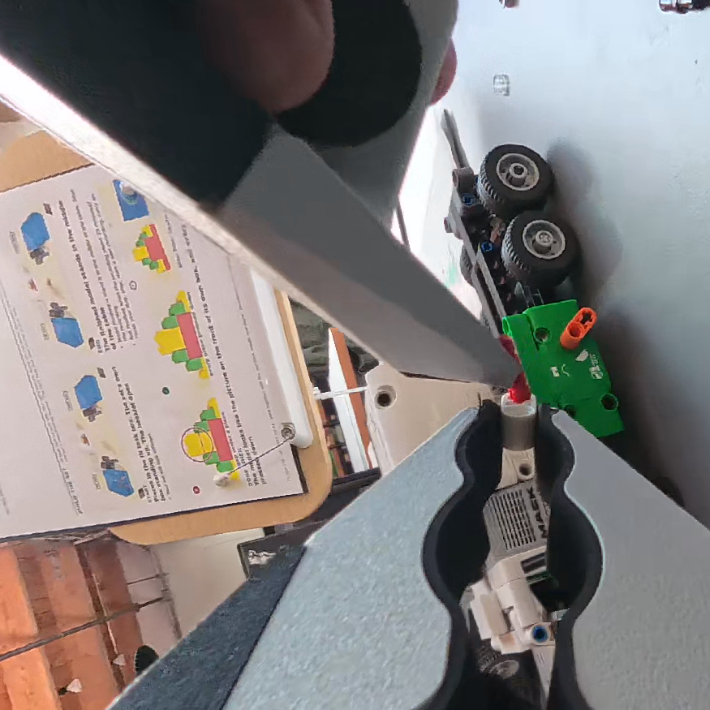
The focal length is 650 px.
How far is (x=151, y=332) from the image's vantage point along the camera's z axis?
0.611 meters

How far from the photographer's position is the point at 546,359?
0.240 meters

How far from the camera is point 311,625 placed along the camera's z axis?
81 mm

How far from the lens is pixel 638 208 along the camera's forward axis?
8.59 inches

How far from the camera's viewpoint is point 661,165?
0.202 metres

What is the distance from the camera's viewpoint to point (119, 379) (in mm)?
629

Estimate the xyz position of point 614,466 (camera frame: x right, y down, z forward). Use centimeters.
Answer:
(4.5, 1.9, 10.4)

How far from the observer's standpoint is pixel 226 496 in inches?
23.41

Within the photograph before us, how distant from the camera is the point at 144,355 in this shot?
616 millimetres

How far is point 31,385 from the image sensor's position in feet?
2.205
